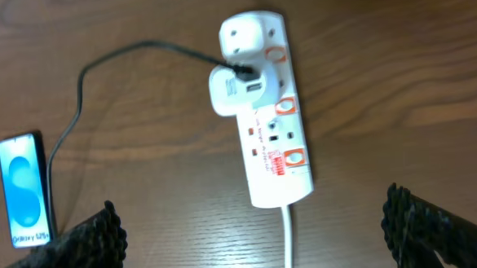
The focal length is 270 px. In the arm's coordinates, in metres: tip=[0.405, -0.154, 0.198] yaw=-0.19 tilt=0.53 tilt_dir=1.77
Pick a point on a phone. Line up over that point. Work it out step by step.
Phone: at (20, 149)
Going straight down, the gripper lands at: (281, 170)
Gap right in the picture ≈ -0.373 m
Gap up in the picture ≈ 0.015 m
Picture right, in the arm's axes = (cos(yaw), sin(yaw)) = (cos(-0.19), sin(-0.19)) = (0.982, -0.189)
Picture up, in the arm's axes = (-sin(yaw), cos(yaw)) = (0.189, 0.982)
Move = gap right × picture right + gap up × picture up = -0.373 × (0.982, -0.189) + 0.015 × (0.189, 0.982) = (-0.363, 0.085) m
Target = tip + move = (0.405, -0.154) + (-0.363, 0.085) = (0.042, -0.069) m
Distance to move = √((-0.363)² + 0.085²) = 0.373 m
Lined up to begin with (within 0.02 m)? 0.373 ≥ 0.02, so no
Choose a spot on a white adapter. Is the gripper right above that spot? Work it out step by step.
White adapter: at (259, 99)
Going straight down, the gripper lands at: (281, 170)
Gap right in the picture ≈ -0.017 m
Gap up in the picture ≈ 0.069 m
Picture right, in the arm's axes = (cos(yaw), sin(yaw)) = (cos(-0.19), sin(-0.19)) = (0.982, -0.189)
Picture up, in the arm's axes = (-sin(yaw), cos(yaw)) = (0.189, 0.982)
Move = gap right × picture right + gap up × picture up = -0.017 × (0.982, -0.189) + 0.069 × (0.189, 0.982) = (-0.004, 0.071) m
Target = tip + move = (0.405, -0.154) + (-0.004, 0.071) = (0.401, -0.083) m
Distance to move = √((-0.004)² + 0.071²) = 0.071 m
Lined up (within 0.02 m)? 0.071 ≥ 0.02, so no
